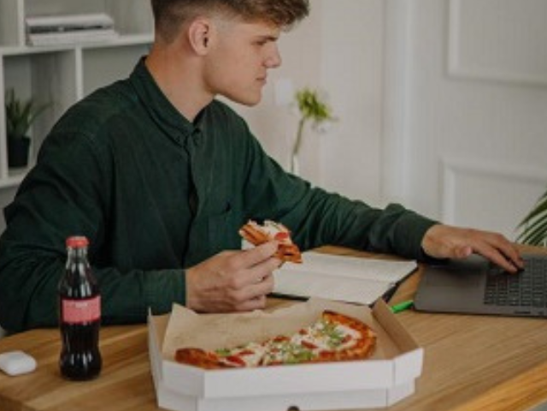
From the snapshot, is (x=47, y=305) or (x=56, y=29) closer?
(x=47, y=305)

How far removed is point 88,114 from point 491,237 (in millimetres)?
803

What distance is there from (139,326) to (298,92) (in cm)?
255

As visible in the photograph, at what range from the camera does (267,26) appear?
8.48ft

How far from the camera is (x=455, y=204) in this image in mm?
4686

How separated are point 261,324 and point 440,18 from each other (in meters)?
2.67

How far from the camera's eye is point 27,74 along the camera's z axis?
442 cm

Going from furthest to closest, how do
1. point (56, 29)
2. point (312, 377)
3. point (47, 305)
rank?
point (56, 29) > point (47, 305) > point (312, 377)

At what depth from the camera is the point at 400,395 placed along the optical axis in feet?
6.31

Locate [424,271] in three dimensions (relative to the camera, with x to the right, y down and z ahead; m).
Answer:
(0.29, 0.13, 2.61)

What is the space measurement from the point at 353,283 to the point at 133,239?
42 cm

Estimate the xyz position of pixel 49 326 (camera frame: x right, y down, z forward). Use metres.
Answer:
(-0.37, 0.20, 2.26)

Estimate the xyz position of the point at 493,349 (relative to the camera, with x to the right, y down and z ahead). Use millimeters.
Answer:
(350, 229, 2173)

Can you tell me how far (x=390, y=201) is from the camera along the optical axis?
4.80m

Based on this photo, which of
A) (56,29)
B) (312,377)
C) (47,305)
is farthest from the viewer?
(56,29)

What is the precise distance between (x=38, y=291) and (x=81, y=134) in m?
0.34

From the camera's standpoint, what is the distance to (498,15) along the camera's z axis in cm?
445

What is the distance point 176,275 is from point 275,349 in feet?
1.15

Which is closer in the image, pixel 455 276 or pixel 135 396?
pixel 135 396

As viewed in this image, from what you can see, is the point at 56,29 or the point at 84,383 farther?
the point at 56,29

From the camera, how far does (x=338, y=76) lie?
4.85 meters

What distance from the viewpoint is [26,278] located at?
2.28 meters

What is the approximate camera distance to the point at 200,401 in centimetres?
184
